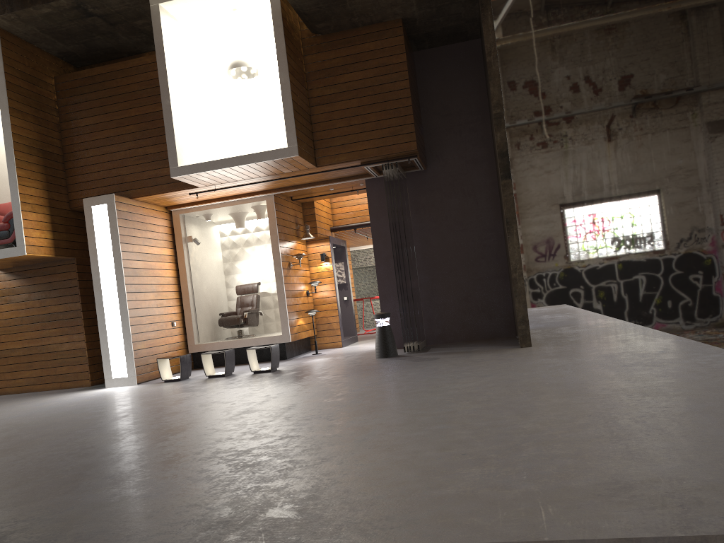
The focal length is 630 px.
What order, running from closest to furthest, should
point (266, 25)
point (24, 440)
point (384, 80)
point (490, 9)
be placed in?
point (24, 440), point (490, 9), point (384, 80), point (266, 25)

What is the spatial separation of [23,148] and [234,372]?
481 cm

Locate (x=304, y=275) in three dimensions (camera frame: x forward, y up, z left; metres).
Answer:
(12.58, 0.55, 1.16)

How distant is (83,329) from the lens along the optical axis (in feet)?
35.3

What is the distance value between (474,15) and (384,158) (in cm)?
260

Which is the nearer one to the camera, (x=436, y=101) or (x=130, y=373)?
(x=130, y=373)

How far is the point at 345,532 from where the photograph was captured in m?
2.48

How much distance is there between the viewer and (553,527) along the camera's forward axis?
228 centimetres

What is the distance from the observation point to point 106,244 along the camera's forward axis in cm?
1006

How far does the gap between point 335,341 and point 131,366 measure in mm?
4270

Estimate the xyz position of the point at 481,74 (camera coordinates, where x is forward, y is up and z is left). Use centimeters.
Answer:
(1060, 386, -203)

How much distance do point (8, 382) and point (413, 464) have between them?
399 inches

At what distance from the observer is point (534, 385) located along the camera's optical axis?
5.42 m

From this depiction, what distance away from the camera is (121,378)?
10.1 m

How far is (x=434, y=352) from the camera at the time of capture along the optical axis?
9.49 metres

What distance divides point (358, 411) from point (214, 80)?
7892 mm

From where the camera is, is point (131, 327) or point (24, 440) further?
point (131, 327)

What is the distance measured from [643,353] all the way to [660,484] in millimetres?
4347

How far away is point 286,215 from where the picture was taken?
39.1 ft

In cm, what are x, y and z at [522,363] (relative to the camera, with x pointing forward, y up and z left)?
(702, -68, -180)

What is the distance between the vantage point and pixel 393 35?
374 inches

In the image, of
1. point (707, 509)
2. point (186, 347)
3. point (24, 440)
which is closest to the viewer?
point (707, 509)

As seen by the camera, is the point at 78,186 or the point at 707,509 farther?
the point at 78,186
